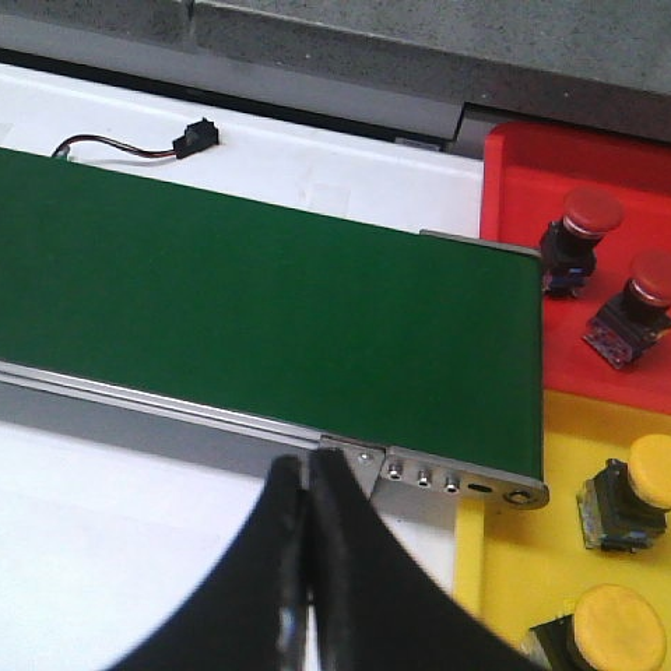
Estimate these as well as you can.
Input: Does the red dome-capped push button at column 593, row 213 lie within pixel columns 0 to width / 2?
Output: No.
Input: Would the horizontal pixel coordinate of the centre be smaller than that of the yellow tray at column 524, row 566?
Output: Yes.
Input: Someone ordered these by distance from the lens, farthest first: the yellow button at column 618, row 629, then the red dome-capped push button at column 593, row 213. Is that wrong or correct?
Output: Wrong.
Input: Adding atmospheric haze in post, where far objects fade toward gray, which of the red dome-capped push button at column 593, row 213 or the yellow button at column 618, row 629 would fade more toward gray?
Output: The red dome-capped push button.
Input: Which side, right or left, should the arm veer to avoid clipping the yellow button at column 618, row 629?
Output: Left.
